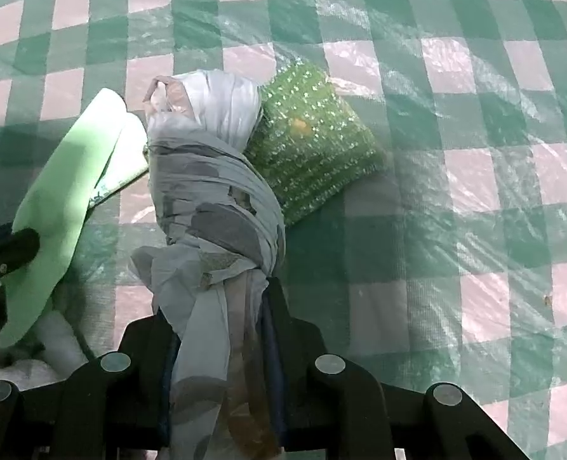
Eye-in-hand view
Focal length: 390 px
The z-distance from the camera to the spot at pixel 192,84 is 0.14 meters.
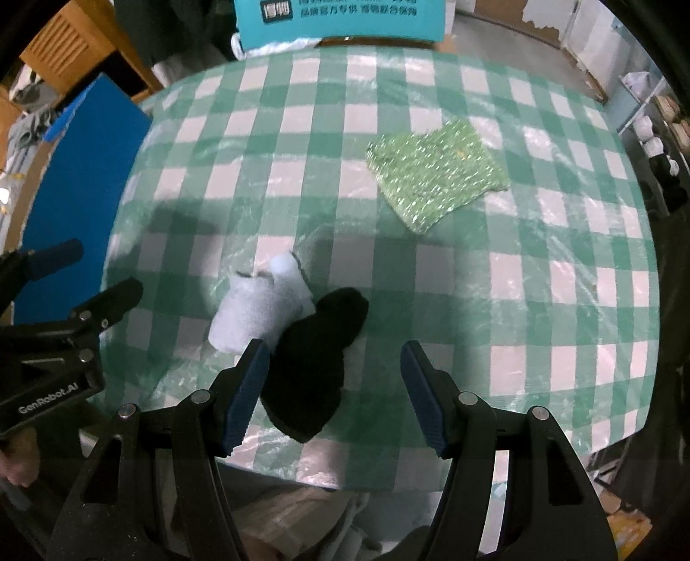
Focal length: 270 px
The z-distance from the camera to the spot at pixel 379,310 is 0.18 meters.
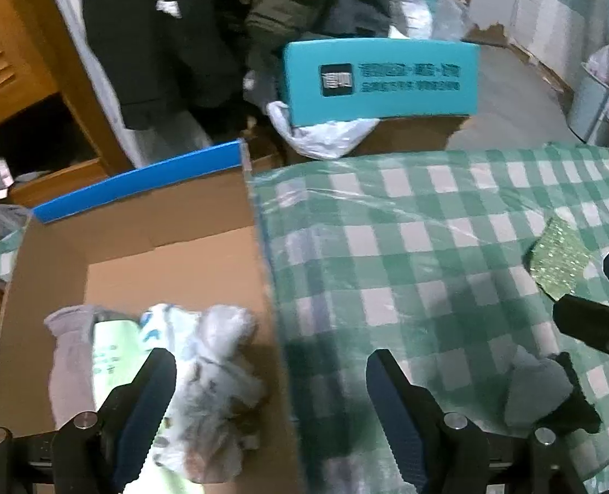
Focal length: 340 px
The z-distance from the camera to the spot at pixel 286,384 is 0.15 meters.
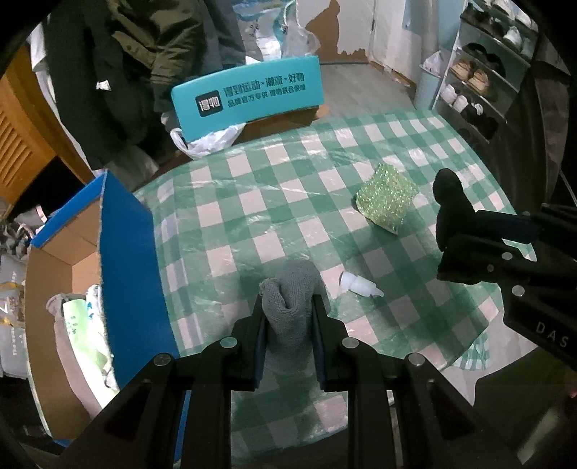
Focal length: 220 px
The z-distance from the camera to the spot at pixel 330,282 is 0.25 meters.
